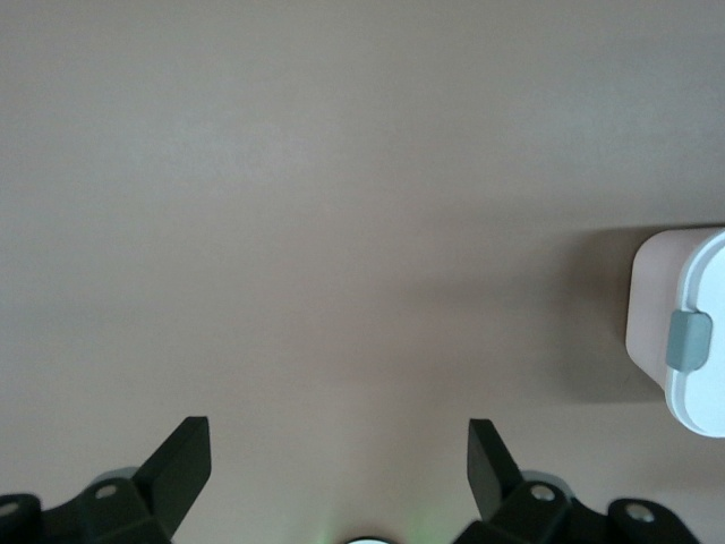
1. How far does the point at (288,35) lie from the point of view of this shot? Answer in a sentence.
The camera sees the point at (288,35) at a depth of 53.1 cm.
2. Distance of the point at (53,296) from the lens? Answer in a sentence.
The point at (53,296) has a depth from the camera of 60.5 cm.
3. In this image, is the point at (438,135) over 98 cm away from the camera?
no
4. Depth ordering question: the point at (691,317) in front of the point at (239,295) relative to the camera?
yes
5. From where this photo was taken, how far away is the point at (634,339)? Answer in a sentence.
In this image, the depth of the point at (634,339) is roughly 56.6 cm.
